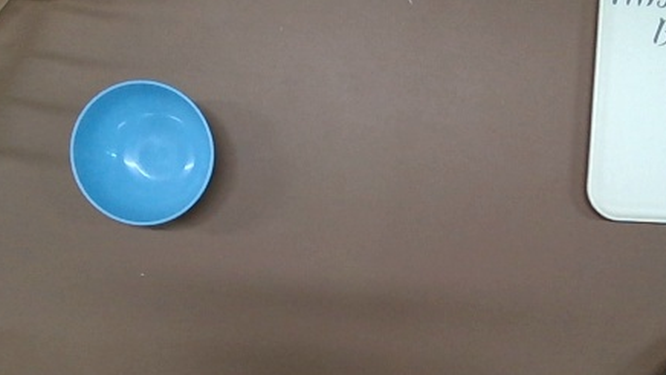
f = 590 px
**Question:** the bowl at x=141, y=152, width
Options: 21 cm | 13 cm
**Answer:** 13 cm

